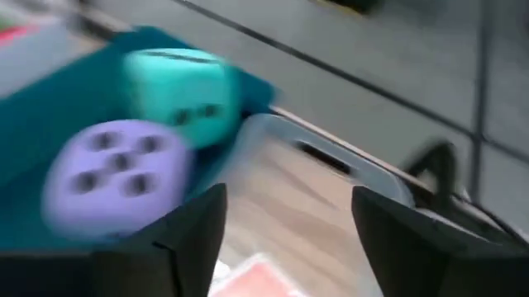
The side of the gripper that the orange-backed card pack is on is the left.
The approach depth from the fingertips to the orange-backed card pack is about 7.0 cm.
